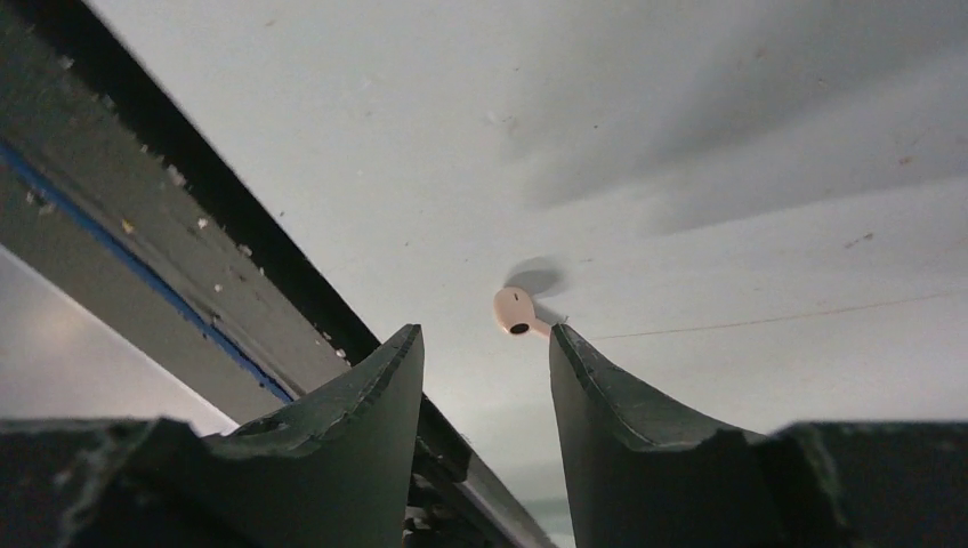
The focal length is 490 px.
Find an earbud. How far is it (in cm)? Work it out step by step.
Location: (518, 322)
Edges: (502, 327), (533, 307)
Size in pixels = √((533 − 502)² + (327 − 307)²) = 37 px
True size ≈ 1.4 cm
Depth = focal length × true size / size in pixels = 490 × 1.4 / 37 = 18.5 cm
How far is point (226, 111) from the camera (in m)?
0.153
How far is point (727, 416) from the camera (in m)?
0.215
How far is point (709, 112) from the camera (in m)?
0.126
